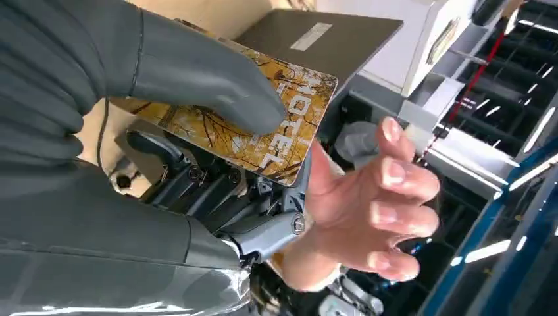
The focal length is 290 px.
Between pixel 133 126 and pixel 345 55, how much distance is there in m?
0.360

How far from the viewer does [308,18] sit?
449 mm

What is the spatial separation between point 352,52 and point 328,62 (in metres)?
0.032

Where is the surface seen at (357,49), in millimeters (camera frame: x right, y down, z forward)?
(97, -137, 352)

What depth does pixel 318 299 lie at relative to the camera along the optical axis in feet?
6.212

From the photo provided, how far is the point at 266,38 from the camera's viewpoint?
459 millimetres

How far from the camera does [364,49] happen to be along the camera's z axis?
347 millimetres

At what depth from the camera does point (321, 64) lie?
357mm

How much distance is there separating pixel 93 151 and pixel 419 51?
0.594 meters

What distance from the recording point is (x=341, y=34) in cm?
38.6

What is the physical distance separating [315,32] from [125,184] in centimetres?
39.4

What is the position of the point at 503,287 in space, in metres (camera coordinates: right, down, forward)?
(2.841, 1.618, 3.579)

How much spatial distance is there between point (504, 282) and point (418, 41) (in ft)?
14.507

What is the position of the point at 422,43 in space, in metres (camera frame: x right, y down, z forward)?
(0.258, -0.210, 0.510)

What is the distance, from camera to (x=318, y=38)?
0.400 meters

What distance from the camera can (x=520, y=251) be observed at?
3725mm

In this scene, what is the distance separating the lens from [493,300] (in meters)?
3.529
